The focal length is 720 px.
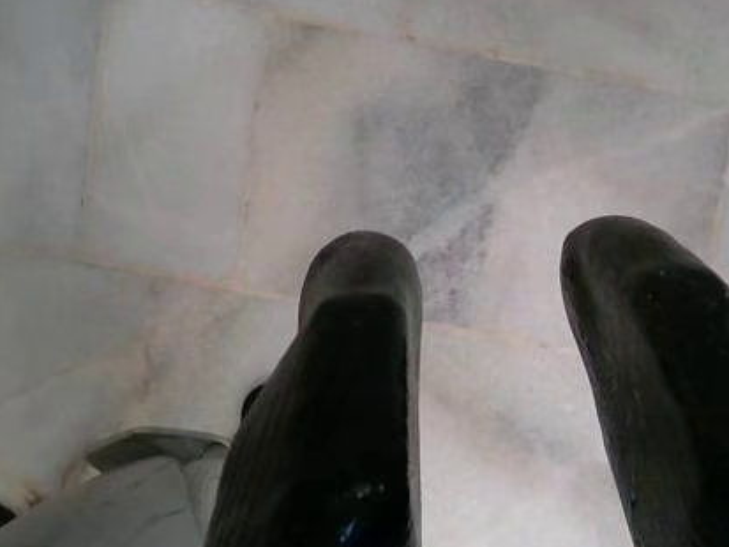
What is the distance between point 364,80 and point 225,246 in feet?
0.64

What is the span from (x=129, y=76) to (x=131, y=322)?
222 millimetres

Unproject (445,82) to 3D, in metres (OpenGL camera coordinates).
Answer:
(0.075, 0.175, -0.645)

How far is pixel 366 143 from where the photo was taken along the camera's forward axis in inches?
25.48

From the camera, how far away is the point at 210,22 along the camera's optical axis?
2.157 feet

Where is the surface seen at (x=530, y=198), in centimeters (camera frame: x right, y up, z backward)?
(15.2, 6.8, -63.9)

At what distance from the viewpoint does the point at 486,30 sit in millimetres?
645

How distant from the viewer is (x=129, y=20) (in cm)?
66.1

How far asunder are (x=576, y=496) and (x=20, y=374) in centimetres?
50.7

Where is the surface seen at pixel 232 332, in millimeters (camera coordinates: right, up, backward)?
(-117, -53, -647)

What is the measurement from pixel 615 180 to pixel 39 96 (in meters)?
0.53

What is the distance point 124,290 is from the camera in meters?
0.65

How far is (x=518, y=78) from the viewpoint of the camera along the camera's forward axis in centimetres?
64.3

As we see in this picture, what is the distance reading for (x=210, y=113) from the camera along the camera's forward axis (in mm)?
655

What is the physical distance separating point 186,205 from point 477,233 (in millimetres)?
263

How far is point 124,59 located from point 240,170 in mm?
148

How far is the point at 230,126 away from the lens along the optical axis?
25.74 inches

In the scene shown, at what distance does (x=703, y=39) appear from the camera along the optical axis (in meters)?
0.64
